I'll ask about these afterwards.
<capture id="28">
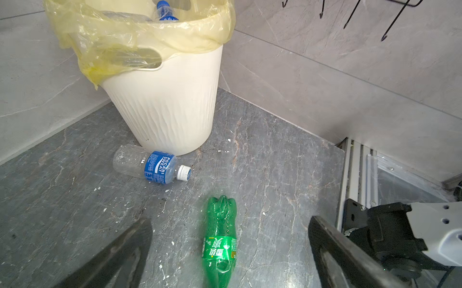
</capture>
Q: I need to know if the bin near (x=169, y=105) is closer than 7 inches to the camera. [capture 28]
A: nope
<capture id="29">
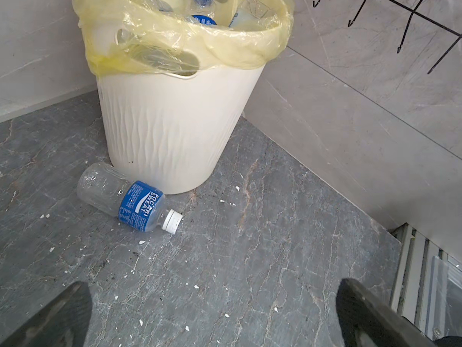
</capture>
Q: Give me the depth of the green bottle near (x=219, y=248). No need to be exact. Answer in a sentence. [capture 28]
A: The distance between the lens and the green bottle near (x=219, y=248) is 11 inches.
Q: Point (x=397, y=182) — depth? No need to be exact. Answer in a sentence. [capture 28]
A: The z-distance from the camera to point (x=397, y=182) is 18 inches.
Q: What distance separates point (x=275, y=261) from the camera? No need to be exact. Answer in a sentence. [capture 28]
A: From where the picture was taken, point (x=275, y=261) is about 12 inches away.
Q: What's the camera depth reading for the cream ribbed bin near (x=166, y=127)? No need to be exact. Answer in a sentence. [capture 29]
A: Looking through the camera, the cream ribbed bin near (x=166, y=127) is about 13 inches away.
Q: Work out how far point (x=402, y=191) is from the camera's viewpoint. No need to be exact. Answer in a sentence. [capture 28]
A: Point (x=402, y=191) has a depth from the camera of 17 inches.
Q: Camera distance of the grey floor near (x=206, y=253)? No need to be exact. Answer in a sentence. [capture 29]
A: The range from the camera to the grey floor near (x=206, y=253) is 17 inches.
